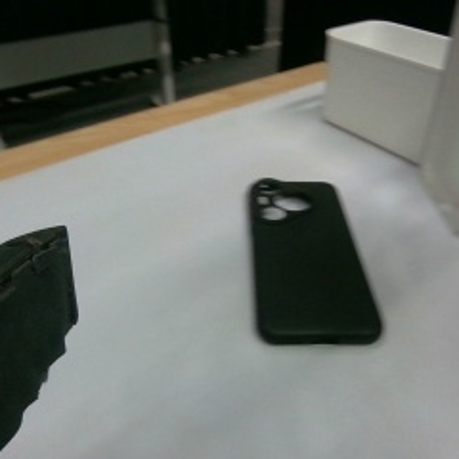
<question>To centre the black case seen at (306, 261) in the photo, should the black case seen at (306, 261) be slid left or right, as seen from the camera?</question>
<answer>left</answer>
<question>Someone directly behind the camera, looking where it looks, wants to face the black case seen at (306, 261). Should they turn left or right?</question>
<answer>right</answer>
